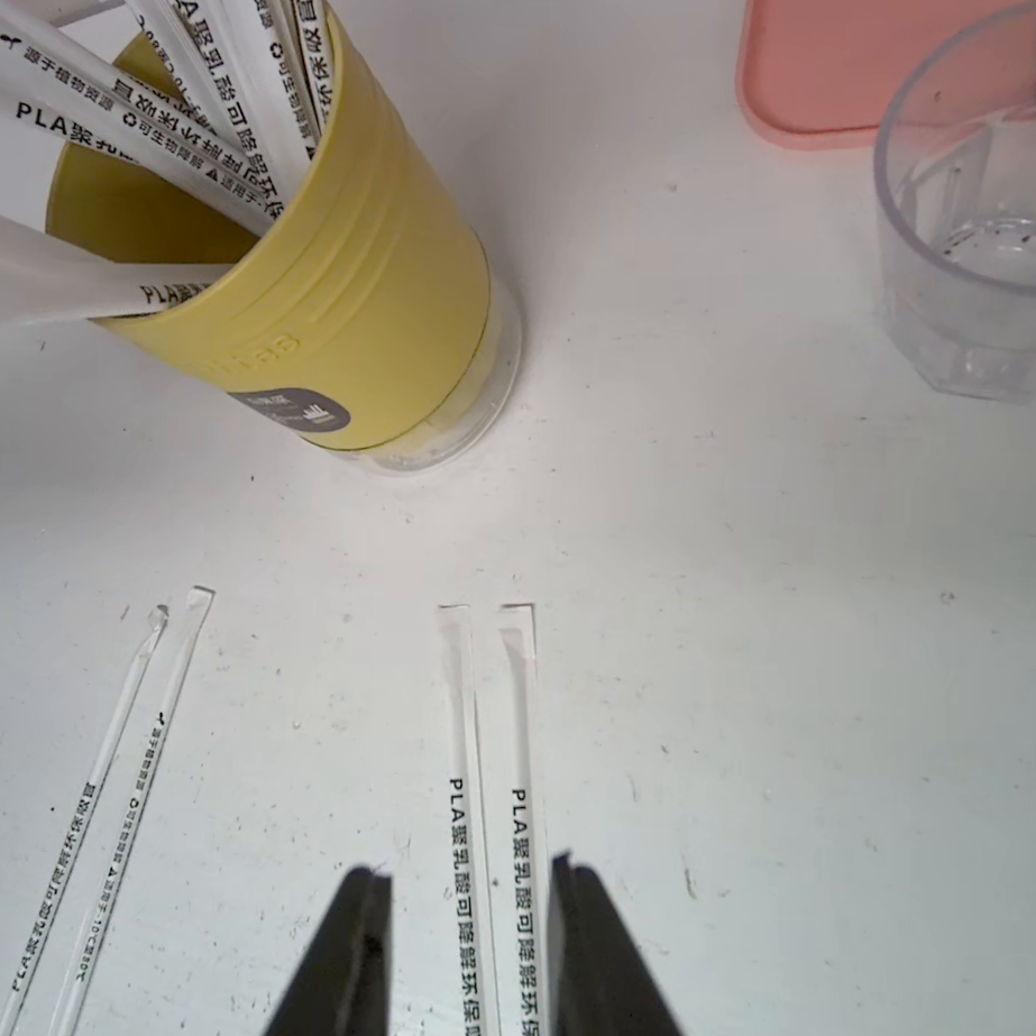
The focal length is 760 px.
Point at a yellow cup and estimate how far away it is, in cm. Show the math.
Position in the image: (355, 328)
Opposite edges: (160, 357), (449, 195)
Apparent span = sqrt((449 - 160)**2 + (357 - 195)**2) = 331 px
True span ~ 10.9 cm
Distance = focal length * true span / apparent span = 760 * 10.9 / 331 = 25.0 cm
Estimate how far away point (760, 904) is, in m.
0.246
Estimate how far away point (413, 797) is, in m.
0.304
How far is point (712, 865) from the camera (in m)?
0.254
